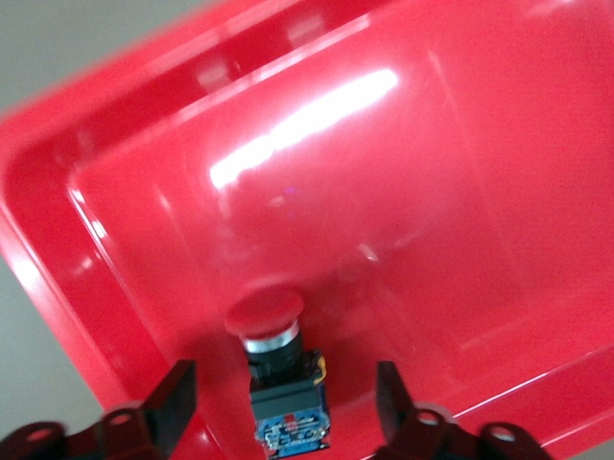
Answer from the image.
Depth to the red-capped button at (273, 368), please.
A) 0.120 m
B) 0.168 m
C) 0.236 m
B)
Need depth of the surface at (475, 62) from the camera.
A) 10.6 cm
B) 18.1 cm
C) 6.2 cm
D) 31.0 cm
B)
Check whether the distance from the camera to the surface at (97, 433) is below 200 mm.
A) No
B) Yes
B)
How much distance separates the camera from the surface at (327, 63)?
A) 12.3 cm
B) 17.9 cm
B)
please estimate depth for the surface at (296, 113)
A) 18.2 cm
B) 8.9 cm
A)
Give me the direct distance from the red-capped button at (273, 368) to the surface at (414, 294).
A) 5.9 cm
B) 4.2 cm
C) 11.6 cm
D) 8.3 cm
D)
